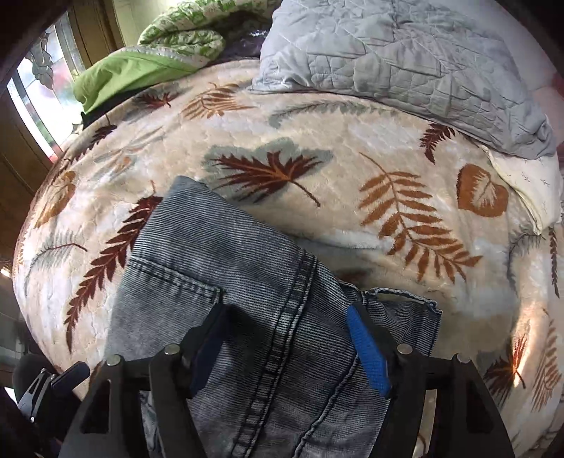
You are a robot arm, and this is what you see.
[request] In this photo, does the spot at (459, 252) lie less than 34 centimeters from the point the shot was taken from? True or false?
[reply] True.
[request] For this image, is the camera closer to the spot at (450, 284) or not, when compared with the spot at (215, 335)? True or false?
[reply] False.
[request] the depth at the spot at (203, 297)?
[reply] 11.4 centimeters.
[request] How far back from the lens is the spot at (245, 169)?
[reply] 22.8 centimeters.
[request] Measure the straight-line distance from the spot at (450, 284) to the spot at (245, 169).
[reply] 24.3 centimeters.
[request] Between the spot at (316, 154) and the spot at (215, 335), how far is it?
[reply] 22.4 centimeters.
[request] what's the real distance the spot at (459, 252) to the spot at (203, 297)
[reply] 23.9 centimeters.
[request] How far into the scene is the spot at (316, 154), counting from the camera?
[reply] 23.9 centimeters.
